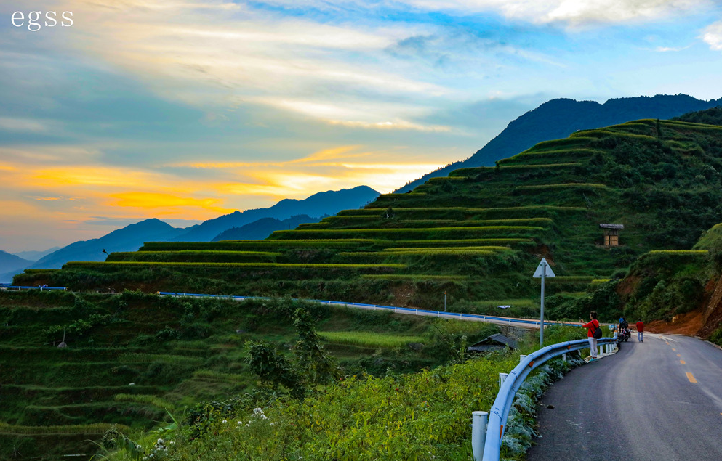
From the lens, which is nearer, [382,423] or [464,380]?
[382,423]

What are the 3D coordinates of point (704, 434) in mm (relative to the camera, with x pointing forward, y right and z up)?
(8720, 5404, -3219)

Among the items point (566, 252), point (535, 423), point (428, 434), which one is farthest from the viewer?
point (566, 252)

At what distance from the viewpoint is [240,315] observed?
52304 mm

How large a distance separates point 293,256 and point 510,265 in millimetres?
26504

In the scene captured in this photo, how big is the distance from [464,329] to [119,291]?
41.4 metres

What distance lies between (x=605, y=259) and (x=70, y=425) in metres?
61.8

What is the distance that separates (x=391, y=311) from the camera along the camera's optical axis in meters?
49.1

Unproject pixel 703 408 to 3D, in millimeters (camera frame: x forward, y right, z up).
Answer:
(10764, 6656, -3465)

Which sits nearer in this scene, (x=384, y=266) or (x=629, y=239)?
(x=384, y=266)

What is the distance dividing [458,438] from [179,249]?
3008 inches

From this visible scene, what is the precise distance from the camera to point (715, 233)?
62602 millimetres

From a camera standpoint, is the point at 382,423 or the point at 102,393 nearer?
the point at 382,423

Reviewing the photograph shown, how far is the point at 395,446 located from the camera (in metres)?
6.83

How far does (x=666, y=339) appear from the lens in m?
34.0

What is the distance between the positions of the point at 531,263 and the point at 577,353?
44.9m

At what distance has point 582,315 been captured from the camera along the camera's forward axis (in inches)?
2002

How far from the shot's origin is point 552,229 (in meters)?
73.4

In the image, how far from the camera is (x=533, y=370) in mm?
14022

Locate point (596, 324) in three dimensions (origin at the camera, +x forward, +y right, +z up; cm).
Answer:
(2067, 880, -353)

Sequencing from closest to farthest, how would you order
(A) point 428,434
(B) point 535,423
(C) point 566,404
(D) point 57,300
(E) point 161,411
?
(A) point 428,434, (B) point 535,423, (C) point 566,404, (E) point 161,411, (D) point 57,300

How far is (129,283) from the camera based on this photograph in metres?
64.3

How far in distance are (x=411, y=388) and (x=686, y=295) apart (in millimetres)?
42129
